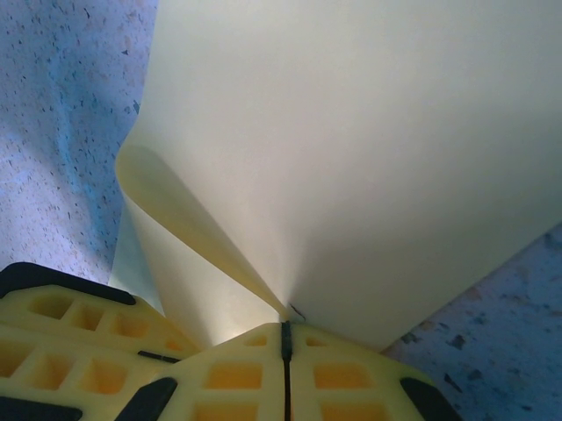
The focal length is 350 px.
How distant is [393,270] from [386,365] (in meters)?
0.019

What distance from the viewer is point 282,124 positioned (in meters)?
0.074

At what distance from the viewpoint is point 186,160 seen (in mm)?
99

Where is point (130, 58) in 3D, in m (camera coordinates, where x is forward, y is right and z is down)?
(0.100, -0.044, -0.046)

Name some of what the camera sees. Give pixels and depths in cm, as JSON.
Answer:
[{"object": "wide smooth panel", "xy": [351, 158], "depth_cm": 6.7}]

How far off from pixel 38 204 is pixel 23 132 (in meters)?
0.044

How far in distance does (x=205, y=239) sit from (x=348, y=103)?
6.0 cm

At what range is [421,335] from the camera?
69 millimetres

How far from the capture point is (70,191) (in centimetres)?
16.0

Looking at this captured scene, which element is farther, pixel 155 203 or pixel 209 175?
pixel 155 203

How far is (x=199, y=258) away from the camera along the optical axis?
10.8 cm

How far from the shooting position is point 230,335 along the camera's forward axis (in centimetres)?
11.0

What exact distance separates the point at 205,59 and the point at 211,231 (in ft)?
0.153

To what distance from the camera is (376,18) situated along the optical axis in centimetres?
5.6

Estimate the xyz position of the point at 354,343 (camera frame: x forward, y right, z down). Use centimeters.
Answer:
(8.1, 1.7, 3.1)

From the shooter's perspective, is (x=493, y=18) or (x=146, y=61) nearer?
(x=493, y=18)

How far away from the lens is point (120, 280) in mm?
157

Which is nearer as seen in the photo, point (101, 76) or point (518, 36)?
point (518, 36)
